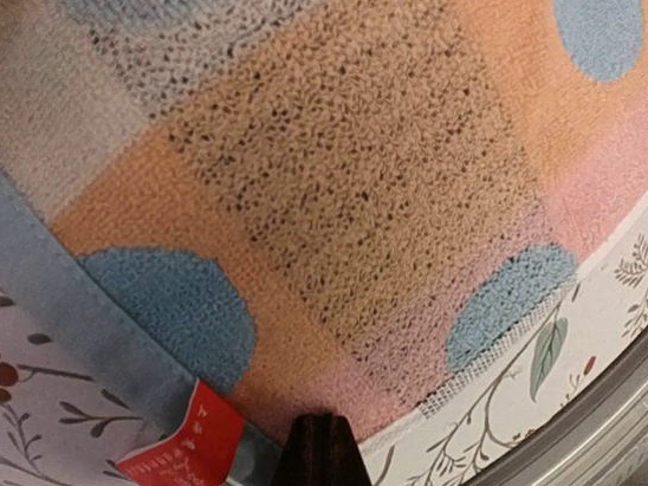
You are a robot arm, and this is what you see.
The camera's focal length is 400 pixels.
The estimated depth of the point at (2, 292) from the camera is 6.5 centimeters.
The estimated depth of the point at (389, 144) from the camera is 7.5 centimeters.
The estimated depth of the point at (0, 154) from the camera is 5.7 centimeters.
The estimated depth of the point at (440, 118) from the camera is 7.6 centimeters.
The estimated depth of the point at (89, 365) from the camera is 7.5 centimeters.
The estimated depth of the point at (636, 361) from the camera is 14.5 centimeters.
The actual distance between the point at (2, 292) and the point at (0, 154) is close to 2.9 centimeters.
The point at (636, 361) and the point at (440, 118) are 16.3 centimeters apart.
